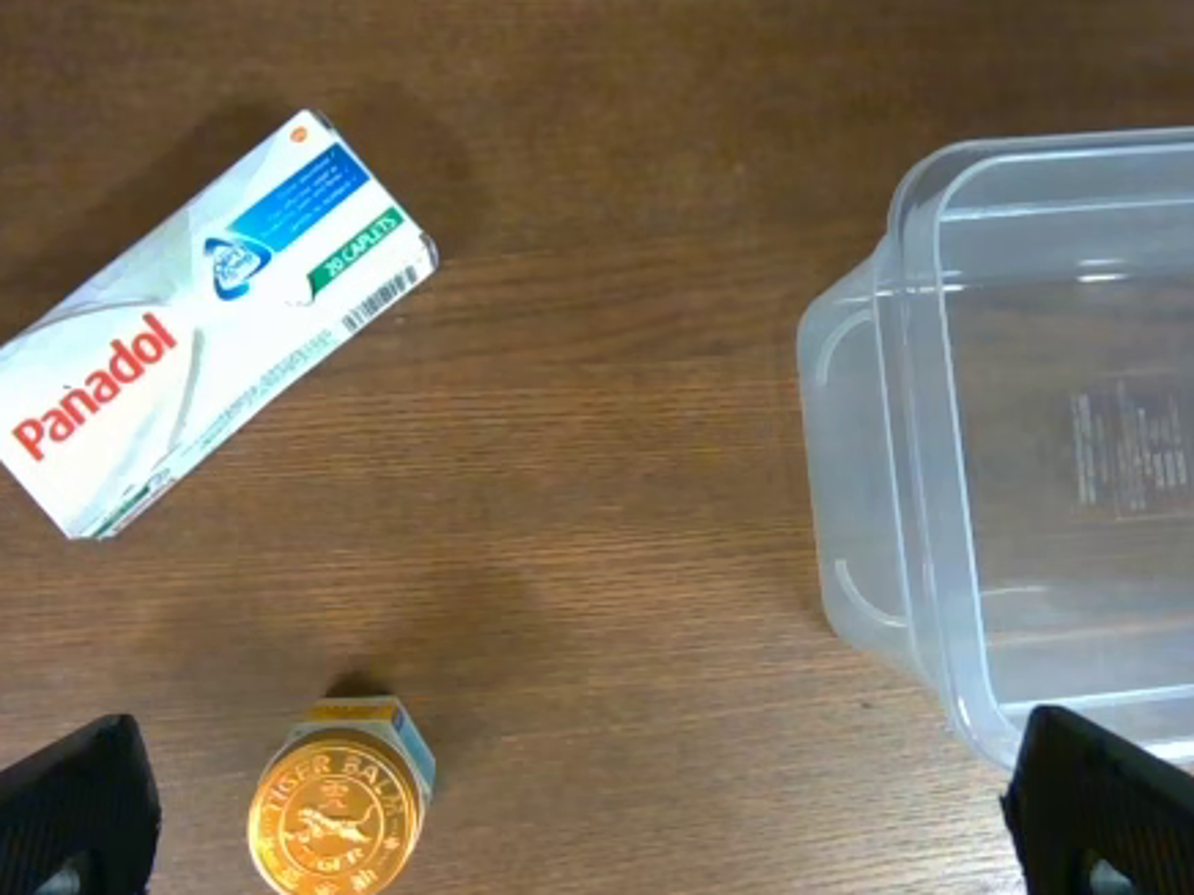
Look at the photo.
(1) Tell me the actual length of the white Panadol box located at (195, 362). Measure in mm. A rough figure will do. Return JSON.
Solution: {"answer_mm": 119}
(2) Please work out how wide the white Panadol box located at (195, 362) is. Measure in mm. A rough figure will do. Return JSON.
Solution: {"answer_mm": 52}
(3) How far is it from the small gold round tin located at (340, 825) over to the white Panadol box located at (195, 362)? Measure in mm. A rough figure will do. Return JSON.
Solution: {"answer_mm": 120}
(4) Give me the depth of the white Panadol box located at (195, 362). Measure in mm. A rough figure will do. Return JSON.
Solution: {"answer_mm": 229}
